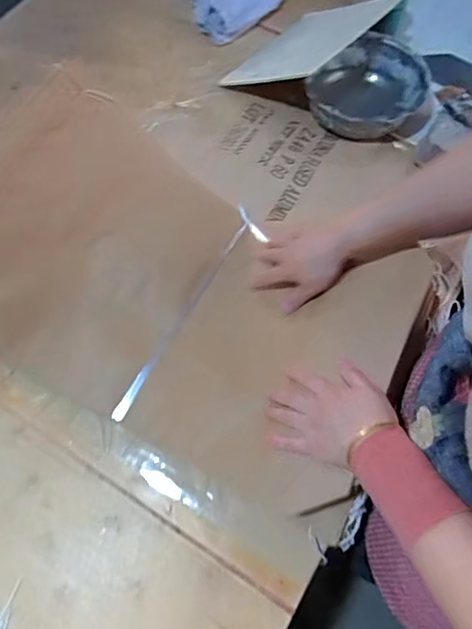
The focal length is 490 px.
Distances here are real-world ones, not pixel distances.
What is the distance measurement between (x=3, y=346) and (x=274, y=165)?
0.511 m

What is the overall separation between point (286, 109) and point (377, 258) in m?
0.457

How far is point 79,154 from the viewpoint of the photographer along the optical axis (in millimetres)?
668

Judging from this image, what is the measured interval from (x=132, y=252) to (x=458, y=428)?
48.3cm

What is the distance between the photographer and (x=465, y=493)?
0.426m

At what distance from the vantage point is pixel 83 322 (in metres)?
0.673

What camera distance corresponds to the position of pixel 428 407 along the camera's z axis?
0.473 meters

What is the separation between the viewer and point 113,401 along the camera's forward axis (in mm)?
674

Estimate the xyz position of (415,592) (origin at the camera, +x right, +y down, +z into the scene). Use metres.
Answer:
(0.215, 0.332, 0.590)

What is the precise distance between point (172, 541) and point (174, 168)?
21.49 inches

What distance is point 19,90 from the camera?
3.209 feet

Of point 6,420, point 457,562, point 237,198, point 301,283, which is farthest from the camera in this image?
point 237,198

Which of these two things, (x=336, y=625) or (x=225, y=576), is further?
(x=336, y=625)

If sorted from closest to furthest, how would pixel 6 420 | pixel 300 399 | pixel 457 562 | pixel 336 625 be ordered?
pixel 457 562, pixel 300 399, pixel 6 420, pixel 336 625

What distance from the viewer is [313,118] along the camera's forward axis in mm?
880

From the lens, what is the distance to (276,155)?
847 millimetres

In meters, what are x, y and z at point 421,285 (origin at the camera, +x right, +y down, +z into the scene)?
(0.203, -0.032, 0.541)

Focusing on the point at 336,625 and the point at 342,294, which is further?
the point at 336,625

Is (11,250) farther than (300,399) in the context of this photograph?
Yes

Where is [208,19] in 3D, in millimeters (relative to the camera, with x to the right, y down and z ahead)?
(-54, -569, 953)

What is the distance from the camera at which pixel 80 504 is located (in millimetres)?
628

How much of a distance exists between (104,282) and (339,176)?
1.400 ft

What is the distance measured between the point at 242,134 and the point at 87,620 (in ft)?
2.495
